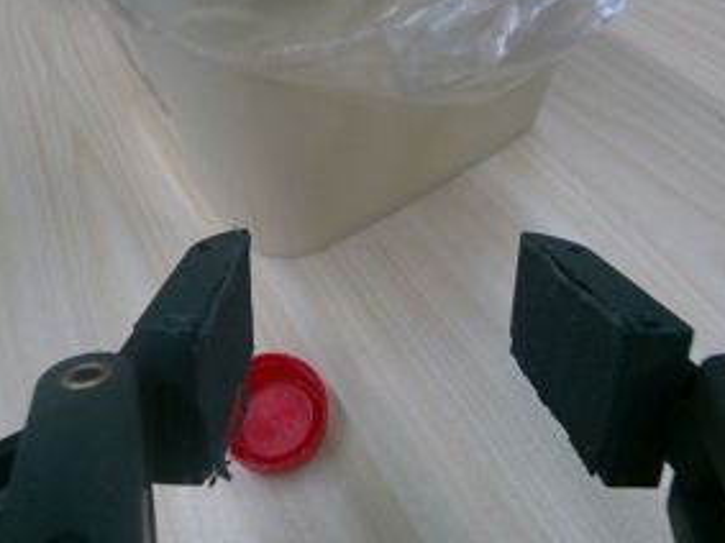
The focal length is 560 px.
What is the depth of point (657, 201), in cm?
20.2
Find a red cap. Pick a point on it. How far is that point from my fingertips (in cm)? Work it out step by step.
Where the fingertips would meet: at (378, 267), depth ≈ 11.2 cm
Red cap: at (283, 413), depth ≈ 16.2 cm
Ahead = object depth - fingertip depth = 16.2 - 11.2 = 5.0 cm
Right of the fingertips ≈ -2.4 cm
Down from the fingertips ≈ 4.6 cm
Total distance = sqrt(ahead^2 + right^2 + down^2) = sqrt(5.0^2 + (-2.4)^2 + 4.6^2) = 7.2 cm
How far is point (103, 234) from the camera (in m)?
0.21
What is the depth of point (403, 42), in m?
0.12
